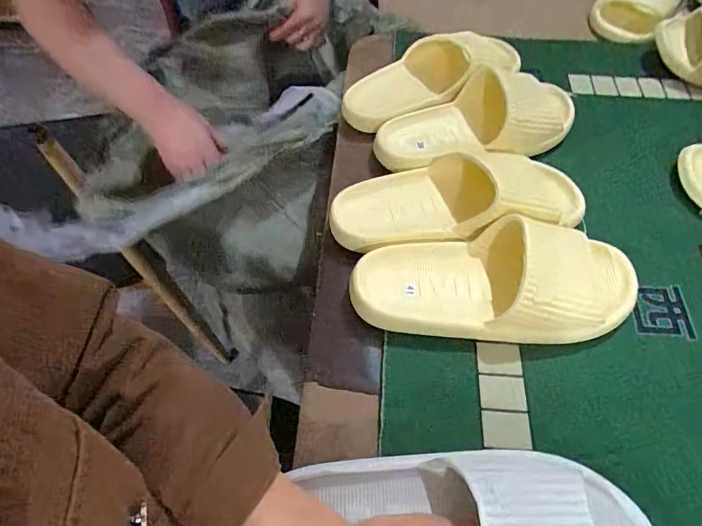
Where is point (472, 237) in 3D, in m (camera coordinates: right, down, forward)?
(0.121, -0.025, 0.455)

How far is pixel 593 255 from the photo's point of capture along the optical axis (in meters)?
0.433

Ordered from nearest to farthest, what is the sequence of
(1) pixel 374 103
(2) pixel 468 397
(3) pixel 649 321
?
1. (2) pixel 468 397
2. (3) pixel 649 321
3. (1) pixel 374 103

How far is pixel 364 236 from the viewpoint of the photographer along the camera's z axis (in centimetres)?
45.8

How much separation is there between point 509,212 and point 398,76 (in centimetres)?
26.4

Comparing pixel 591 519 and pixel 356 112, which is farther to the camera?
pixel 356 112

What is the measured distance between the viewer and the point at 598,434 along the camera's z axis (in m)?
0.381

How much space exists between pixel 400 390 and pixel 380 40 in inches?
22.95

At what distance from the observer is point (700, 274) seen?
471 mm

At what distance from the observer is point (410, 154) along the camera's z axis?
1.758 ft

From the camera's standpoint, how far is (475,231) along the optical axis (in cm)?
45.2

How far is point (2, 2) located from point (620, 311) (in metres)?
2.044

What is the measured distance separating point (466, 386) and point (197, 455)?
0.224 m

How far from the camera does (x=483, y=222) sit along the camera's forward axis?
0.446 meters

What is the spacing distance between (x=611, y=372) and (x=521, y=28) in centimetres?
75.2

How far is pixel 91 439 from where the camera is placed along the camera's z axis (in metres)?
0.235

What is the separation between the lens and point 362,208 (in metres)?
0.469

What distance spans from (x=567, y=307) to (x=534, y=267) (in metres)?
0.044

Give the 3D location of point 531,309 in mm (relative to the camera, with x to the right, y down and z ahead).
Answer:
(153, 40, 388)

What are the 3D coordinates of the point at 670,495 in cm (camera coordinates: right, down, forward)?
(24.7, 18.0, 35.4)

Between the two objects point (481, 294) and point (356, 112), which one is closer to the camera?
point (481, 294)

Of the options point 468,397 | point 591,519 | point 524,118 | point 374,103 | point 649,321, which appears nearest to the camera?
point 591,519

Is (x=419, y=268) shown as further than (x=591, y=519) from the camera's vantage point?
Yes
